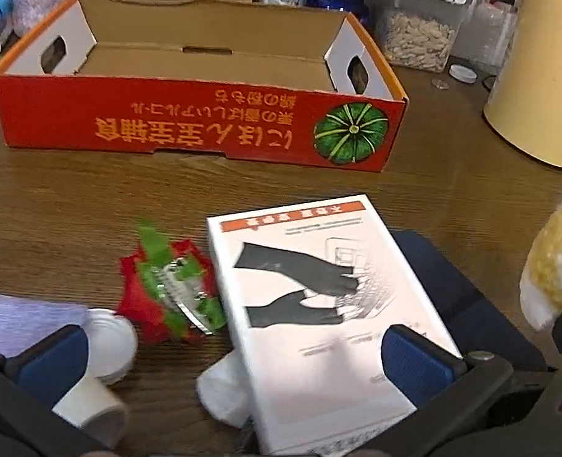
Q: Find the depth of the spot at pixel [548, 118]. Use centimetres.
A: Around 42.2 cm
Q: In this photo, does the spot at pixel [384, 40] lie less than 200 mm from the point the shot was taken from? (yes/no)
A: No
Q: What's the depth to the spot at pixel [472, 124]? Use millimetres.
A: Around 488 mm
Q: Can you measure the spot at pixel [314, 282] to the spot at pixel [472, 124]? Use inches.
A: Around 14.3 in
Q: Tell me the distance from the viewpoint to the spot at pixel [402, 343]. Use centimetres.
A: Around 12.9 cm
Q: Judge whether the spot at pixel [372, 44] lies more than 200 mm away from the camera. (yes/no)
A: Yes
